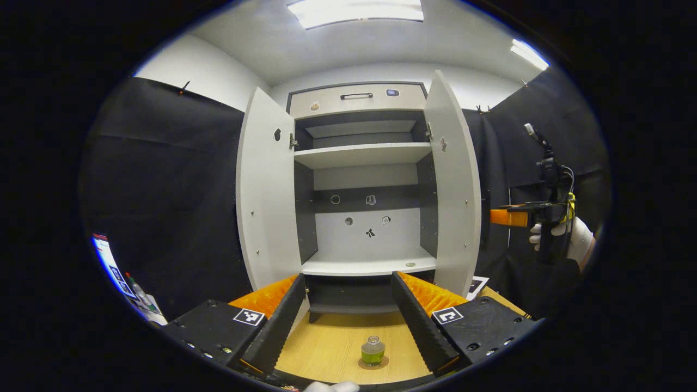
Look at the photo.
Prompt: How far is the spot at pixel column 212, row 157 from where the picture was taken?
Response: Its depth is about 71.9 centimeters.

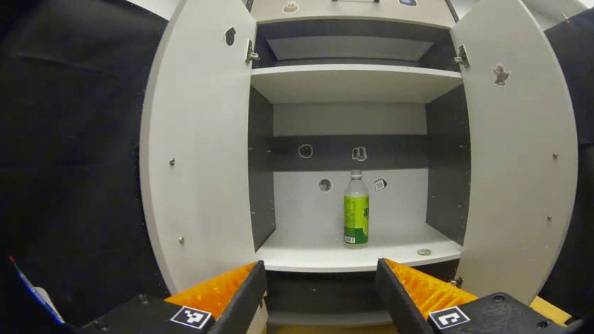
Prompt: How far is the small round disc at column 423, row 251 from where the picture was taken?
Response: Its depth is about 43.6 centimeters.

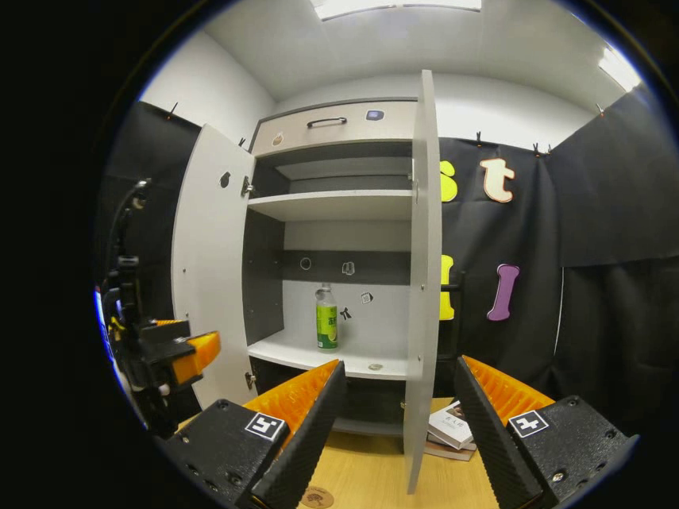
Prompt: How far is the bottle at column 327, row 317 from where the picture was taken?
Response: Its depth is about 66.8 centimeters.

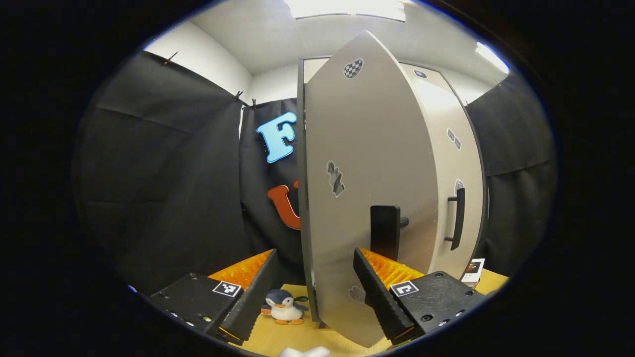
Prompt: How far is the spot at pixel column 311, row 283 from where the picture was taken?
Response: Its depth is about 29.2 centimeters.

